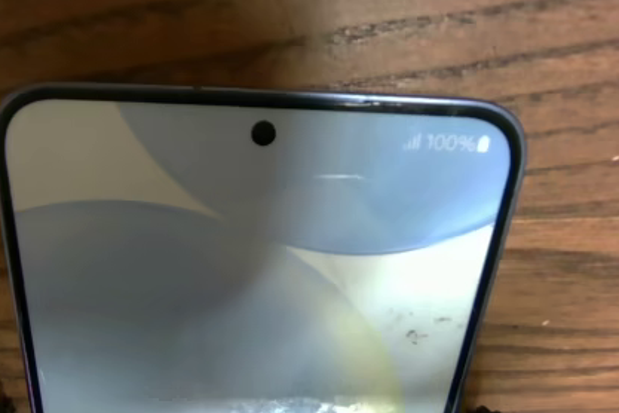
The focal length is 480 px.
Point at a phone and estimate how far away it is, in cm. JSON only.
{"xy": [254, 231], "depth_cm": 7.8}
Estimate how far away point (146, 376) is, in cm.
8.9
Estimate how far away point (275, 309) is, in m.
0.083
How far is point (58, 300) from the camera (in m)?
0.082
